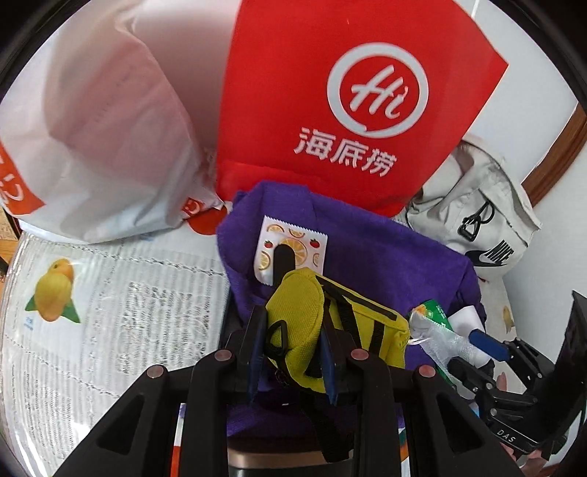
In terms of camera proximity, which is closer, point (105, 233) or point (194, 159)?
point (105, 233)

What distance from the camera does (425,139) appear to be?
0.531 feet

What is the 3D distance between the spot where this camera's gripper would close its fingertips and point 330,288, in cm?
2.9

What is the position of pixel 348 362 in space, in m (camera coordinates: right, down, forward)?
(0.022, 0.040, 0.075)

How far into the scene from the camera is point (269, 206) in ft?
0.668

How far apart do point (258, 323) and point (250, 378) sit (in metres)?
0.034

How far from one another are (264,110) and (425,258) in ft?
0.843

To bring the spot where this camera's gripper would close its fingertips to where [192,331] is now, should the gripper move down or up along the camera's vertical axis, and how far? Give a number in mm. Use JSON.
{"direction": "down", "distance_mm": 25}

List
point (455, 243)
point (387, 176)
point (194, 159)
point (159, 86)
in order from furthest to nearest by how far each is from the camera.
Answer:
point (455, 243) → point (387, 176) → point (194, 159) → point (159, 86)

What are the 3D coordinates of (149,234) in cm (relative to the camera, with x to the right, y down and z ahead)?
(-13.3, -1.9, 18.4)

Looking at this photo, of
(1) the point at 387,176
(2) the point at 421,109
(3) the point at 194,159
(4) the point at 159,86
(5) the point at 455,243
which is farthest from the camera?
(5) the point at 455,243

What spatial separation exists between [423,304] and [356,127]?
20.4cm

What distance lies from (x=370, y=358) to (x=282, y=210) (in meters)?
0.160

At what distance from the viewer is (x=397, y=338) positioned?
0.138m

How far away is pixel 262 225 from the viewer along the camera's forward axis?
0.658 ft

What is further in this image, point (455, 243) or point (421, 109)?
point (455, 243)

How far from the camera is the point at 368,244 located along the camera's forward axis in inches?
9.69

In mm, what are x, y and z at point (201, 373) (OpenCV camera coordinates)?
(-30, 40, 65)

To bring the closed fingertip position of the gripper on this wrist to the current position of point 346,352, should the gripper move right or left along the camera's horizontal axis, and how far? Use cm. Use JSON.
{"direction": "right", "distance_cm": 2.3}

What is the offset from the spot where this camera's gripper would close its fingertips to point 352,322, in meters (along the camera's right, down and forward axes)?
(0.039, 0.006, -0.001)

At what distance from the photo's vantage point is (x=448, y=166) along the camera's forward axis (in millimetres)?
219

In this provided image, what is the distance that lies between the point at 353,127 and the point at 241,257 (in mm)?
137

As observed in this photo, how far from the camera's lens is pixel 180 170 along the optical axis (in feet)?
0.548

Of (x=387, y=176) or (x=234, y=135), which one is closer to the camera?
(x=234, y=135)

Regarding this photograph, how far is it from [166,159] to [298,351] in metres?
0.161

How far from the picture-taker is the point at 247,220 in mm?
179

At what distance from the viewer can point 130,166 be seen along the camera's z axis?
11.3 centimetres
